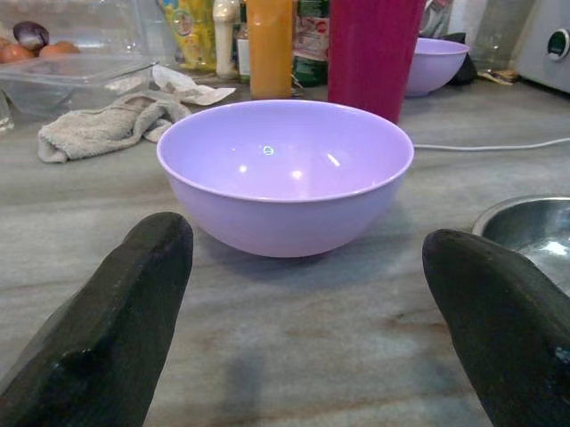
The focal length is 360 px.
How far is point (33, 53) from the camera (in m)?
0.484
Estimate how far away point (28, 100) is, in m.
0.392
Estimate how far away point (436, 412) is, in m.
0.136
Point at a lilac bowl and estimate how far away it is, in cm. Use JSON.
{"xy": [286, 173], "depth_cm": 24.7}
